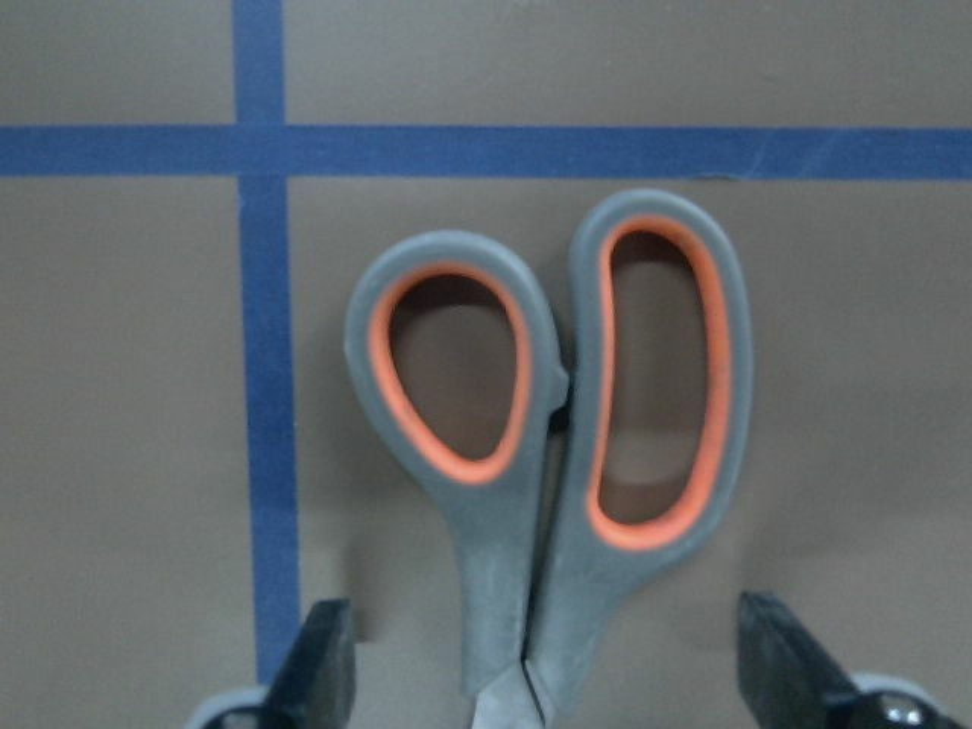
For the tool tip to get to the handle at column 599, row 555, move it 1 cm right, 2 cm up and 2 cm back.
